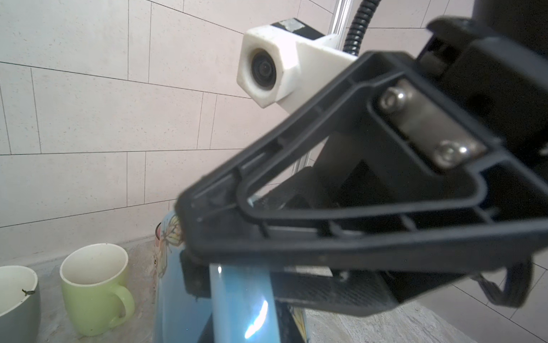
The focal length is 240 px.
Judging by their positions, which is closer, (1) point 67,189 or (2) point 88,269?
(2) point 88,269

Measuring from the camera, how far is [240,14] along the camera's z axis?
0.542 meters

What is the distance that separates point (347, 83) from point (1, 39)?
1.600ft

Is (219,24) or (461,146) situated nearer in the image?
(461,146)

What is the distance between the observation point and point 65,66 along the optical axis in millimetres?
360

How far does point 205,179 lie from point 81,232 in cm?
56.6

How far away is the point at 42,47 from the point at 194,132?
29.6 cm

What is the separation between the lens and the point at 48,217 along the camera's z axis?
41.1 centimetres

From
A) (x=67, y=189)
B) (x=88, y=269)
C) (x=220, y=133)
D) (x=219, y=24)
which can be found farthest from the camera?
(x=220, y=133)

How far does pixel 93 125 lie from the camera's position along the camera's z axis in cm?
41.5

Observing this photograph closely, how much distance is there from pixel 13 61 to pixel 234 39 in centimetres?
39.9

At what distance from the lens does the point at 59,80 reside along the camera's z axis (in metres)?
0.361

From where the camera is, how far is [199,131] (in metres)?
0.575

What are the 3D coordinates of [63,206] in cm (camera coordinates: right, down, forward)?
(-40.9, 6.3, 42.2)

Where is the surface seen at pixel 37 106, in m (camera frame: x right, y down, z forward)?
(-0.387, -0.100, 0.352)

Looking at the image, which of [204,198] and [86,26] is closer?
[204,198]

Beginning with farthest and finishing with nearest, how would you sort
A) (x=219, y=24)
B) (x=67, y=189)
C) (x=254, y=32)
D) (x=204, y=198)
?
(x=219, y=24) > (x=67, y=189) > (x=254, y=32) > (x=204, y=198)

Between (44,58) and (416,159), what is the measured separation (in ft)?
1.663

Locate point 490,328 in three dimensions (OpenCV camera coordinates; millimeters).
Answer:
(466, 318, 567)

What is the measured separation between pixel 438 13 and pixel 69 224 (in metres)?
0.920

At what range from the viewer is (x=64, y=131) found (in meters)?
0.387

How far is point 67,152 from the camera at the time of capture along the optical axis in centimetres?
40.0

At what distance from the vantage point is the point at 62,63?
0.357m
